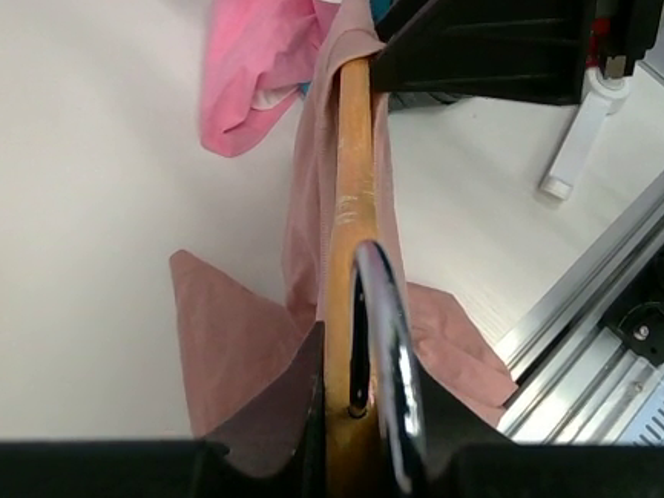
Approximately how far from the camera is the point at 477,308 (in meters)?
0.554

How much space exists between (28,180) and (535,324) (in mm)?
485

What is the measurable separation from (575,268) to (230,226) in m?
0.342

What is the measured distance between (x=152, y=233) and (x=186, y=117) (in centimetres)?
13.1

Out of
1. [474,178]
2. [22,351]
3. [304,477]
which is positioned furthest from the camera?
[474,178]

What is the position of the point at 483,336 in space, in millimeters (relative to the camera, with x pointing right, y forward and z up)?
(140, 543, -81)

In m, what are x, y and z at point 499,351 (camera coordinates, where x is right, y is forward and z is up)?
(0.154, 0.540, -0.095)

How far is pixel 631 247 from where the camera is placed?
2.000 feet

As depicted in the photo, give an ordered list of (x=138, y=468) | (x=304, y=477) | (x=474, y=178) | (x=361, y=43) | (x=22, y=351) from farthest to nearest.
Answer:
(x=474, y=178), (x=22, y=351), (x=361, y=43), (x=304, y=477), (x=138, y=468)

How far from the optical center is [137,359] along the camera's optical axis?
0.495 meters

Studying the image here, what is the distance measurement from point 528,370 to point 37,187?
474mm

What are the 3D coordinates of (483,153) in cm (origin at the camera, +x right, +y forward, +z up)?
(16.3, 63.4, 10.2)

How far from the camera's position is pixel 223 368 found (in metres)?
0.490

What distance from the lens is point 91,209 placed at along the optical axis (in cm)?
54.8

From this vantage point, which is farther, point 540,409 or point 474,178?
point 474,178

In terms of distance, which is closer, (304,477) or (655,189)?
(304,477)

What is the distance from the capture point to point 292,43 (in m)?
0.583

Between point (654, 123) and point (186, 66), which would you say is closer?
point (186, 66)

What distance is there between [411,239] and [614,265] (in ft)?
0.708

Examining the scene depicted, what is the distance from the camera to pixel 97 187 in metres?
0.557

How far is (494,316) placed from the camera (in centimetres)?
55.3

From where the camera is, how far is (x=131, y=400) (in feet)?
1.574
